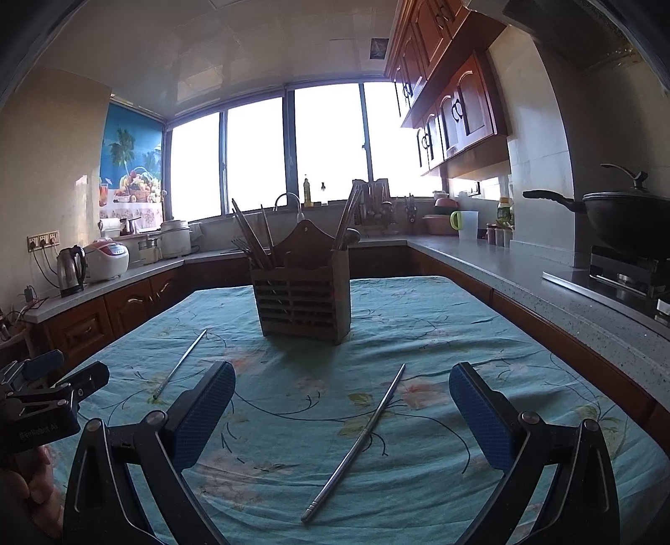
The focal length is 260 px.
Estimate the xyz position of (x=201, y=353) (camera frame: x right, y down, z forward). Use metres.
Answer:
(-0.220, 0.104, 0.358)

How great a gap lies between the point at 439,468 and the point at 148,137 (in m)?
2.859

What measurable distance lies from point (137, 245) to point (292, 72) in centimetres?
190.1

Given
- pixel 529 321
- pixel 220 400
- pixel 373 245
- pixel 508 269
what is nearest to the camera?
pixel 220 400

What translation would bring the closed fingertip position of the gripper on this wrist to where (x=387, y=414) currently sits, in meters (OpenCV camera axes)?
(0.043, 0.083, 0.092)

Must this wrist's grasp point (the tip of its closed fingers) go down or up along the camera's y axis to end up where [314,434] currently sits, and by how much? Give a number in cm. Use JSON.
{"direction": "down", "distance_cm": 9.4}

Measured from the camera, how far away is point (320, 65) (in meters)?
1.541

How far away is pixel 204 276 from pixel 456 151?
165.2 centimetres

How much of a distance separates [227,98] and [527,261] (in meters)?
2.669

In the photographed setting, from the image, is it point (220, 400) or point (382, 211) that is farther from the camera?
point (382, 211)

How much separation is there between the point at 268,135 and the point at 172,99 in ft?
3.524

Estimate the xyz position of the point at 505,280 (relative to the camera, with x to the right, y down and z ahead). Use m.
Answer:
(0.330, -0.014, 0.441)

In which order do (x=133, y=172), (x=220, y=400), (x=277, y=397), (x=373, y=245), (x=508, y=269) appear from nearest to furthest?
1. (x=220, y=400)
2. (x=277, y=397)
3. (x=508, y=269)
4. (x=373, y=245)
5. (x=133, y=172)

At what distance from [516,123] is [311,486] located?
109.6 centimetres

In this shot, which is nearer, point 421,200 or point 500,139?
point 500,139

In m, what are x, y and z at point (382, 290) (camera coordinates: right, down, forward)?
(0.104, 0.007, 0.630)

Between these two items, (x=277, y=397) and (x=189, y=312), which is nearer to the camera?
(x=277, y=397)

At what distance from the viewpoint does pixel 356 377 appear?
0.945 ft

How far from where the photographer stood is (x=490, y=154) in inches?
39.58

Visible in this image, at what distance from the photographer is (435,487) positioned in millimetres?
132

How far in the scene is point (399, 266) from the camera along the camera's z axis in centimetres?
142.6

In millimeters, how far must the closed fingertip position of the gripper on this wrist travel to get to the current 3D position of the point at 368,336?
267

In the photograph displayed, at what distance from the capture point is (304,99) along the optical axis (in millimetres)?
1860

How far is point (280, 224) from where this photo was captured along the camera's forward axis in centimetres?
192.6

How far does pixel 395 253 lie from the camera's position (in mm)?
1409

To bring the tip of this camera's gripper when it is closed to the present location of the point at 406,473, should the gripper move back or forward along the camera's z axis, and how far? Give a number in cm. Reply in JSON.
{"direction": "forward", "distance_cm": 2.2}

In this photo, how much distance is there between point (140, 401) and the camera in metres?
0.224
